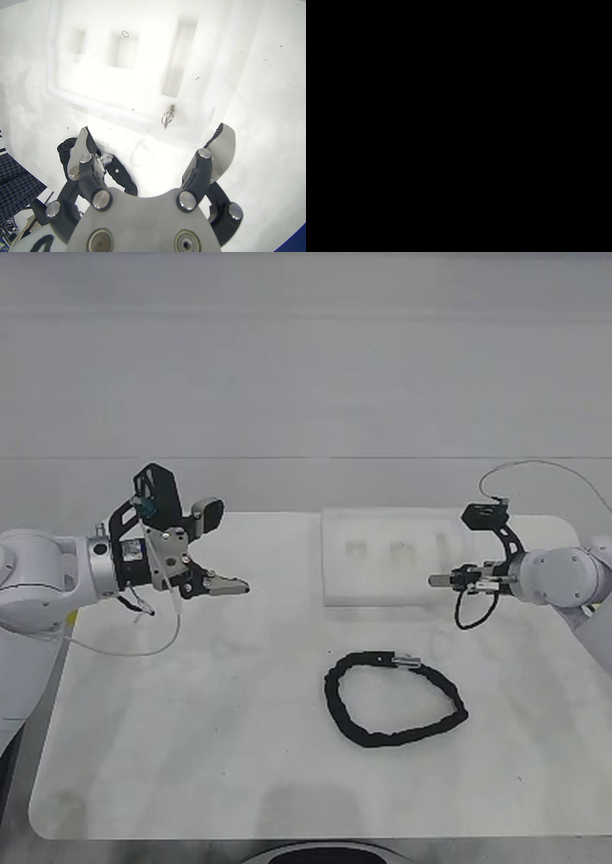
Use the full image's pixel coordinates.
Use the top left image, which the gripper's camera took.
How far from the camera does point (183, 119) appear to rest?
15.4 centimetres

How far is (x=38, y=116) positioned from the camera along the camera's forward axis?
329mm

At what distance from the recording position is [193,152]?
19.9cm

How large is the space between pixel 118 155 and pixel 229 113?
230 millimetres

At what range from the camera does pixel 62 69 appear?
0.700 feet

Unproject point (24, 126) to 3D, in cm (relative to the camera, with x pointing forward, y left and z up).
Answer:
(37.2, 43.1, -2.5)

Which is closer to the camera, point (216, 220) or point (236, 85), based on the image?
point (216, 220)

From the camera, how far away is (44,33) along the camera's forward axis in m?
0.253

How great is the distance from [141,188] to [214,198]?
0.691 feet

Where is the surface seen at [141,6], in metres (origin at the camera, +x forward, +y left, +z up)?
(0.144, 0.009, 0.153)

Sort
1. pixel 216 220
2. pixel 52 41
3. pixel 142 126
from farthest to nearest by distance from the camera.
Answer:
1. pixel 52 41
2. pixel 142 126
3. pixel 216 220

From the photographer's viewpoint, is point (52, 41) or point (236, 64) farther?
point (52, 41)

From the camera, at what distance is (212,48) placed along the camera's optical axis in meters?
0.128

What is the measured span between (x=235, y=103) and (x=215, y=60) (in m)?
0.076

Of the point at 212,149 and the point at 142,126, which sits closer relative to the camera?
the point at 212,149

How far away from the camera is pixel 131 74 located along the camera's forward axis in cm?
17.1

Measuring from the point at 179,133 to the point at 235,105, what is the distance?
0.315ft

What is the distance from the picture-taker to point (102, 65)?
7.26 inches

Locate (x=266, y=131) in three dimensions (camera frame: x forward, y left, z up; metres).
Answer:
(0.154, -0.174, -0.016)

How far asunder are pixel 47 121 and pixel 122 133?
24.7 centimetres

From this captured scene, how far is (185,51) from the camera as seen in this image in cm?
14.3

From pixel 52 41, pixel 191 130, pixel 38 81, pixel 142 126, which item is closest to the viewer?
pixel 191 130

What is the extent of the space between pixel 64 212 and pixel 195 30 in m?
0.209
